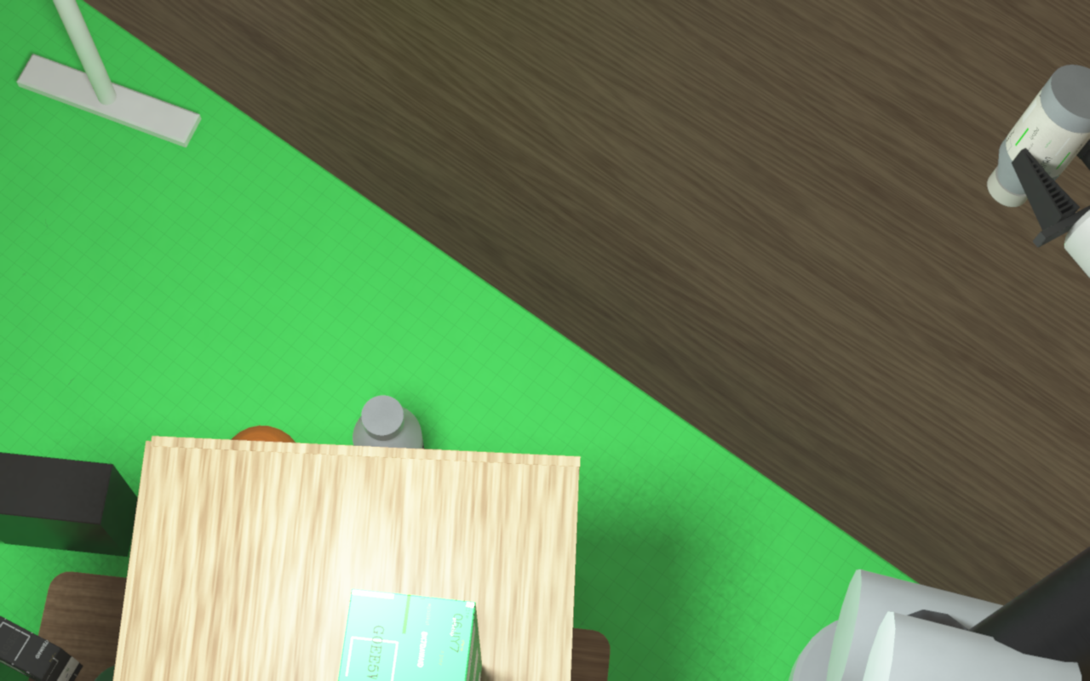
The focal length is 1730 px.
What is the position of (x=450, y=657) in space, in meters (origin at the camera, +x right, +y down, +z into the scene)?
(-0.048, 0.161, 0.876)

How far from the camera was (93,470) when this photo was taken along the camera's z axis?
1.275 m

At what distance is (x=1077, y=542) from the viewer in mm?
2136

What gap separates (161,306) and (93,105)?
0.195 m

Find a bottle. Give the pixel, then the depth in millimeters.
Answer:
(1046, 132), 1122 millimeters

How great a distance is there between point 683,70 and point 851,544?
114.2cm

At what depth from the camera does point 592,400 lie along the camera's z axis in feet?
4.603

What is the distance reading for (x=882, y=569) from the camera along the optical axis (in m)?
1.355

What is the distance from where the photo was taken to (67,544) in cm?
133.1

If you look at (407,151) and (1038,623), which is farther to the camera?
(407,151)

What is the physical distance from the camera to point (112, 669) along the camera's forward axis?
4.178 ft

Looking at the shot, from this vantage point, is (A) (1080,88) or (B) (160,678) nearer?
(B) (160,678)

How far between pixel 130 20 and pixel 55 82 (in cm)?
93.8

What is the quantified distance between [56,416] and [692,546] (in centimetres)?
52.0

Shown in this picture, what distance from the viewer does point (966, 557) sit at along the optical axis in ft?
6.978

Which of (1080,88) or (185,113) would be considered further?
(185,113)

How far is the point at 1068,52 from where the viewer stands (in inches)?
94.11

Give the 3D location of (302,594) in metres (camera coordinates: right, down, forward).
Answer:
(-0.148, 0.156, 1.058)
